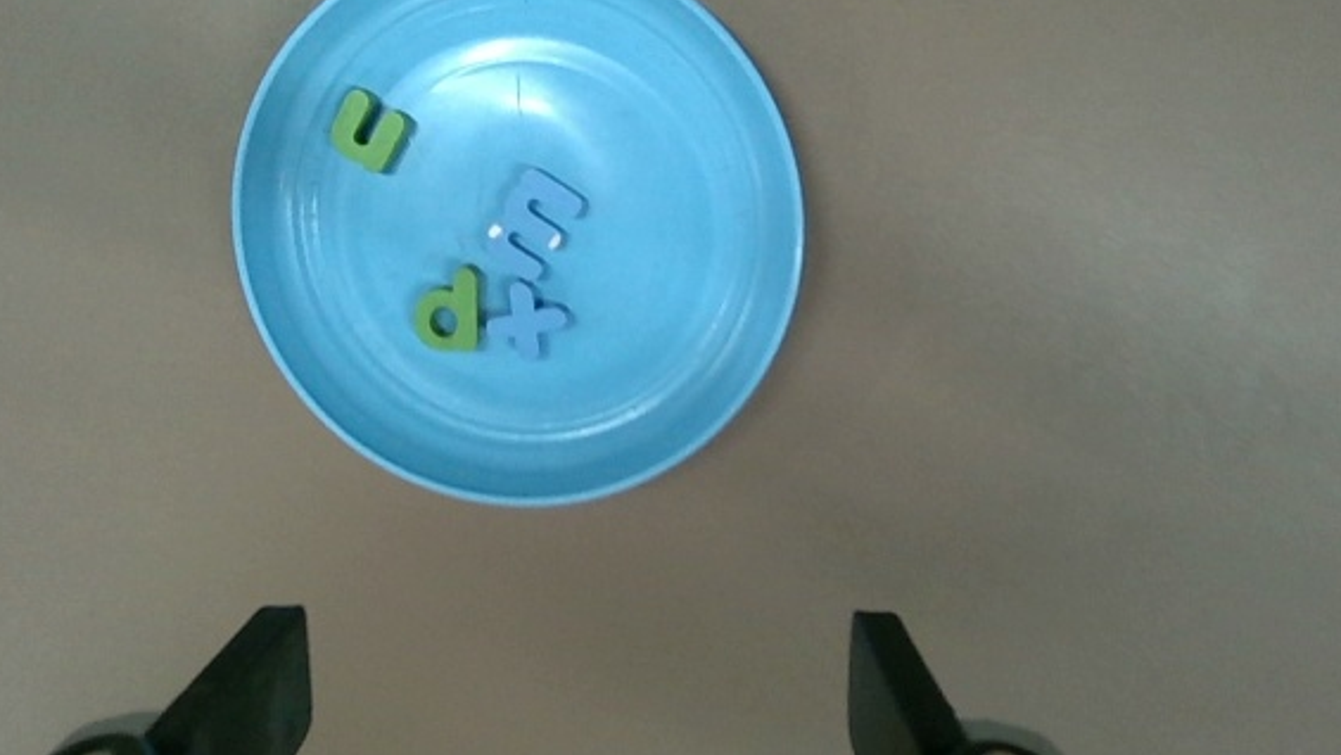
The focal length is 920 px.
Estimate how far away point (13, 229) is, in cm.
35.4
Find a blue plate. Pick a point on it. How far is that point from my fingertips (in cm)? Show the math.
Where the fingertips would meet: at (578, 662), depth ~ 16.4 cm
Blue plate: at (558, 131), depth ~ 33.0 cm
Forward = object depth - fingertip depth = 33.0 - 16.4 = 16.6 cm
Right of the fingertips ~ -1.7 cm
Down from the fingertips ~ -12.8 cm
Total distance = sqrt(forward**2 + right**2 + down**2) = sqrt(16.6**2 + (-1.7)**2 + (-12.8)**2) = 21.0 cm
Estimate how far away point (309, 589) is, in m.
0.386
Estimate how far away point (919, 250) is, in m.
0.338
